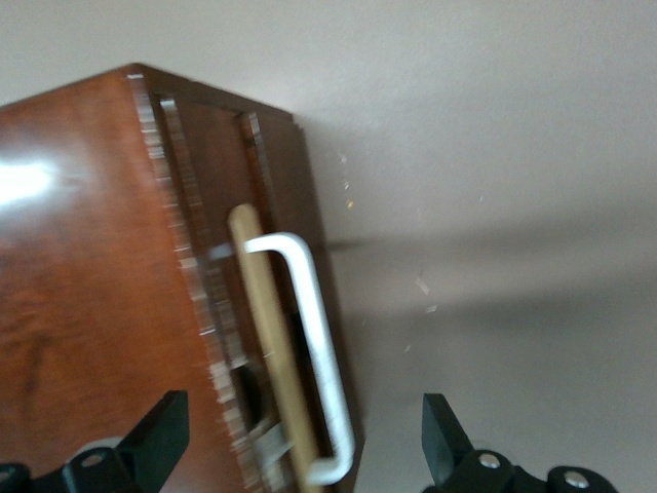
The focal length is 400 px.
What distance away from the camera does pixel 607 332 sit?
35.0cm

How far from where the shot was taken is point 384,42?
1.091 ft

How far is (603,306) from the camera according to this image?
13.63 inches

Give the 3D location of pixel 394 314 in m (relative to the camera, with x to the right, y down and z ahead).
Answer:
(0.062, 0.063, 0.392)

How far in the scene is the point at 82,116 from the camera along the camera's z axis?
6.91 inches

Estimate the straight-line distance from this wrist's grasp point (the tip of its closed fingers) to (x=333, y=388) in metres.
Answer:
0.078

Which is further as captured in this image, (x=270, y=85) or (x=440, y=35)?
(x=270, y=85)

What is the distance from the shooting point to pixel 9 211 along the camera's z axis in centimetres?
19.7

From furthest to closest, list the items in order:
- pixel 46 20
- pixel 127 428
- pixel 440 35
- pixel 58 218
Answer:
pixel 46 20
pixel 440 35
pixel 127 428
pixel 58 218

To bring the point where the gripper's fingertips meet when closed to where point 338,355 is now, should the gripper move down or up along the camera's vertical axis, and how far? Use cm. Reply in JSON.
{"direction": "down", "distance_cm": 4.3}

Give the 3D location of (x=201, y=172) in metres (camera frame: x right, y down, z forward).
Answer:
(-0.064, -0.039, 0.196)

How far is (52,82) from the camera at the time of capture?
1.334 ft

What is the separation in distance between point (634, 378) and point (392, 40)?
36.6 centimetres

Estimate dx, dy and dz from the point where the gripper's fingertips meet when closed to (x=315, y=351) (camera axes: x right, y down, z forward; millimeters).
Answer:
(1, -3, 71)

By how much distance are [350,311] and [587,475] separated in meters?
0.308

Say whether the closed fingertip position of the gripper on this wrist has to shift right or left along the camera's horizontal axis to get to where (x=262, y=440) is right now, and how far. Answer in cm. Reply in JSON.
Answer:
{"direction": "left", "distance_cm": 2.7}

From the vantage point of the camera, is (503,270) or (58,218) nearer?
(58,218)

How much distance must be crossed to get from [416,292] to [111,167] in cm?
28.3

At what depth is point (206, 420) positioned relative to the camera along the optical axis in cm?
19.9

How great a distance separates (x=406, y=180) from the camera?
0.358m

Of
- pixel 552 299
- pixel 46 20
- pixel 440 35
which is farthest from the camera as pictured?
pixel 46 20

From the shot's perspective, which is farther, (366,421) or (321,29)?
(366,421)

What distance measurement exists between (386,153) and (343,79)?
7.4 centimetres

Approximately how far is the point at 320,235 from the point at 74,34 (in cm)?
31.5

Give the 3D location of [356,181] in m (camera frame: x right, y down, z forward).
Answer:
(0.023, -0.064, 0.368)

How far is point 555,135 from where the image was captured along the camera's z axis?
0.323 m

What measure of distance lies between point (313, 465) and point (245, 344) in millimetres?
102
